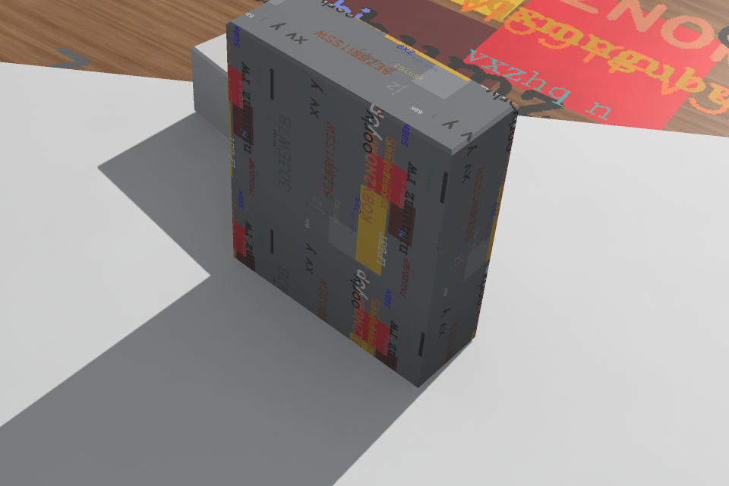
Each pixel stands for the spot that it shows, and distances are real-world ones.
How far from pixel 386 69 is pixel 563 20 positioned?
0.198 meters

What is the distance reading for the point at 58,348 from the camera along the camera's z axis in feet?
1.020

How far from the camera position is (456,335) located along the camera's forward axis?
30.9 cm

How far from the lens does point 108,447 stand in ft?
0.947

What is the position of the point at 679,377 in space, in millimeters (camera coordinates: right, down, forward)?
(88, 38, 316)

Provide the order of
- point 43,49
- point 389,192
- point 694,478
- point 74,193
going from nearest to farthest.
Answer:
point 389,192, point 694,478, point 74,193, point 43,49

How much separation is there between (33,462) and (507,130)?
144 mm

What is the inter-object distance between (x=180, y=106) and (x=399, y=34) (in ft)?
0.309

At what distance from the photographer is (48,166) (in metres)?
0.364

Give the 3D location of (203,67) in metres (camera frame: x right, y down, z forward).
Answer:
(-0.053, -0.057, 0.370)

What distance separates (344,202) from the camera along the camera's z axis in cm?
28.6

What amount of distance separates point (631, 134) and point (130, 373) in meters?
0.194

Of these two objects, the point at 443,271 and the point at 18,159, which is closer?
the point at 443,271

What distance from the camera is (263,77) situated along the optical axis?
28.2 centimetres

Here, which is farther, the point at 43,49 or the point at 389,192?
the point at 43,49

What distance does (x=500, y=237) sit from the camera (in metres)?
0.353

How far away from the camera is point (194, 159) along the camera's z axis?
14.62 inches
